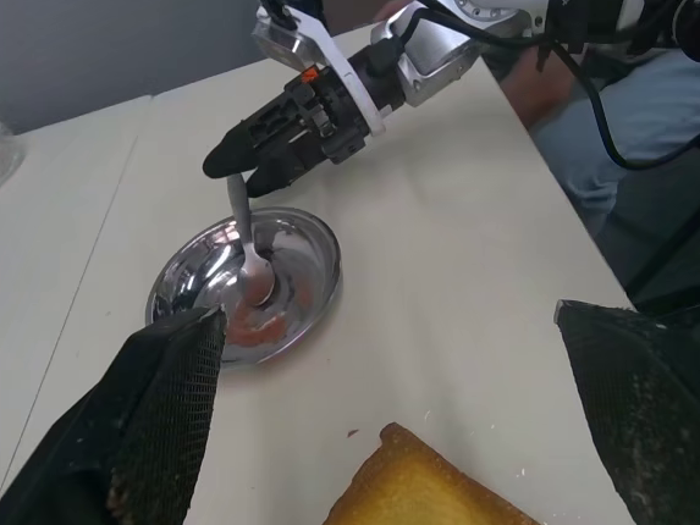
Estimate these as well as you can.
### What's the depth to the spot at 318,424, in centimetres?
About 26.7 cm.

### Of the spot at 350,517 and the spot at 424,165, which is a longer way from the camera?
The spot at 424,165 is farther.

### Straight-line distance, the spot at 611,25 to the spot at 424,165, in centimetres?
~15.7 cm

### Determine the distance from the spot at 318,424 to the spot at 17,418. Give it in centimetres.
Estimated: 22.4 cm.

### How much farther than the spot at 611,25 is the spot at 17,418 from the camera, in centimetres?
by 4.6 cm

